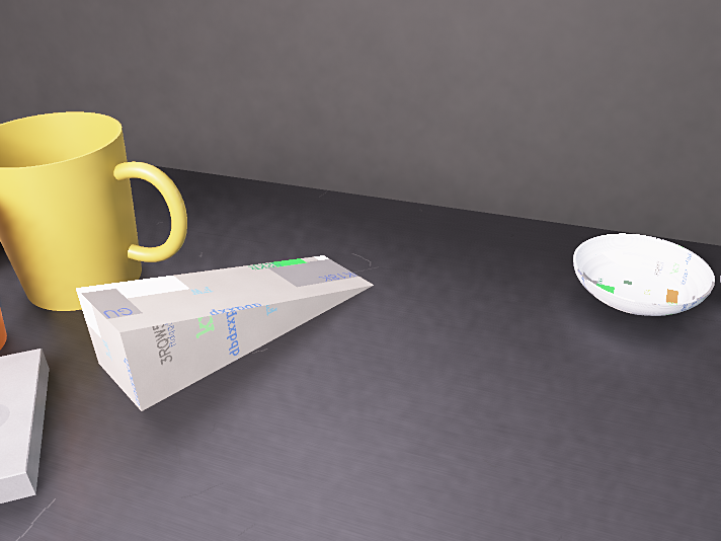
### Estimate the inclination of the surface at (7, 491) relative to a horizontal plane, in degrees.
90

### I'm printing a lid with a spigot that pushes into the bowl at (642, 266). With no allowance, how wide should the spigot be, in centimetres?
8.1

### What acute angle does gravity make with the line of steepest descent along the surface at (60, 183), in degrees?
4

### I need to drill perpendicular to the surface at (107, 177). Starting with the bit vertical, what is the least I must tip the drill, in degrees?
86

